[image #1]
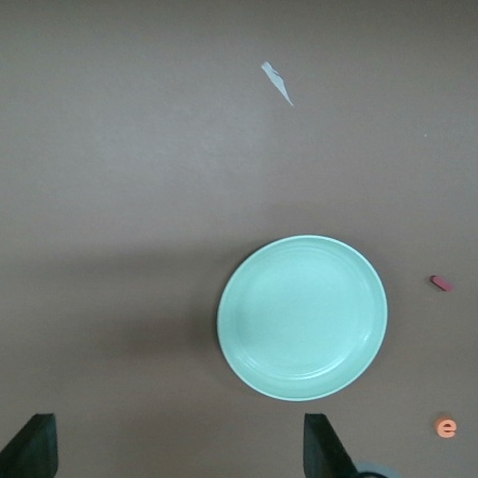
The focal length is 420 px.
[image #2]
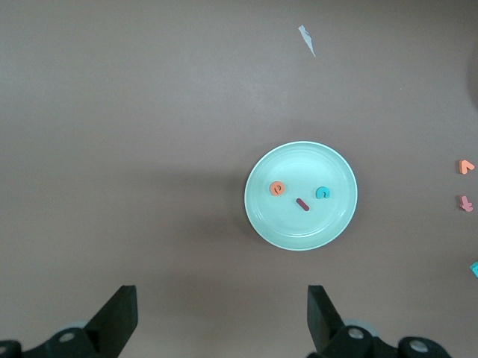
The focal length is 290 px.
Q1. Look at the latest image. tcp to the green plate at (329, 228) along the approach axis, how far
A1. About 36.0 cm along the axis.

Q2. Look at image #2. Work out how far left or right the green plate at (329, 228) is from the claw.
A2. 16.9 cm to the right or so.

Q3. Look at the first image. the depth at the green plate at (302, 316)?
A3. 49.7 cm or so.

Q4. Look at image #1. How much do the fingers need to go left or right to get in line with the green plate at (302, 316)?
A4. 12.2 cm to the right, more or less.

